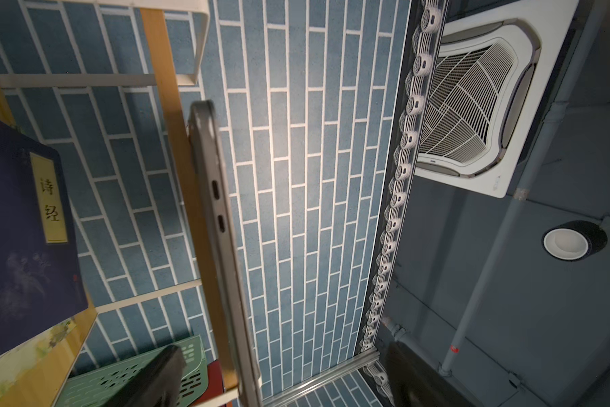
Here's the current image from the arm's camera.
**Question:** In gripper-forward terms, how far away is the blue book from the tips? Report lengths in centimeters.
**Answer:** 9.5

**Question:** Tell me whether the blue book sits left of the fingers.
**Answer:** Yes

